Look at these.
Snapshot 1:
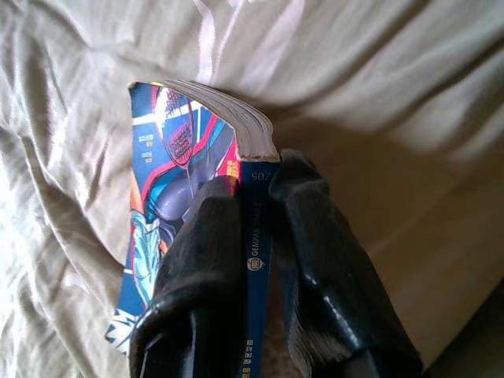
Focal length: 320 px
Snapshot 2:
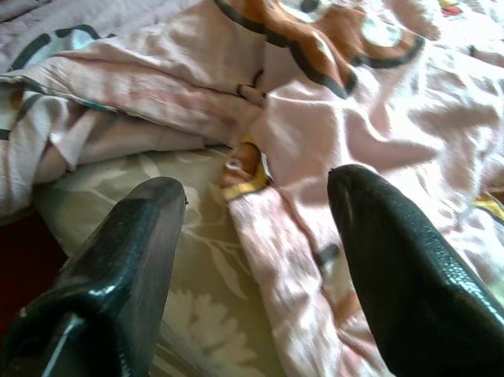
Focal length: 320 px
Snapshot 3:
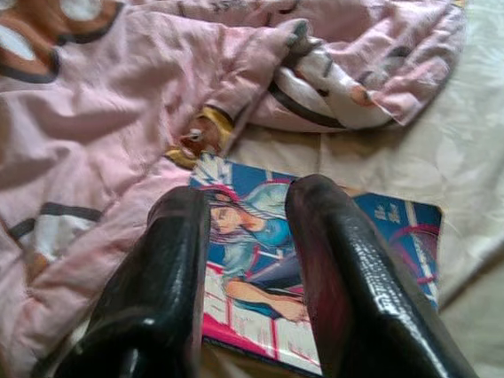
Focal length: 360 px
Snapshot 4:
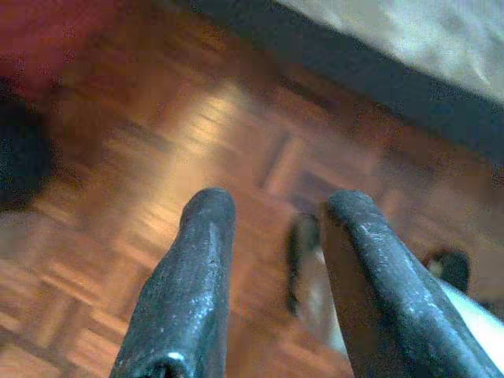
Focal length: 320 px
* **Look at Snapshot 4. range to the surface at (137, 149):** 649 mm
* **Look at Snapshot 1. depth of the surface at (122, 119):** 252 mm
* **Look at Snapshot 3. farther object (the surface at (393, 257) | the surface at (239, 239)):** the surface at (239, 239)
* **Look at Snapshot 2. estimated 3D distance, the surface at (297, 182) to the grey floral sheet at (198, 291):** 116 mm
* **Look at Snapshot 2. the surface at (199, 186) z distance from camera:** 287 mm
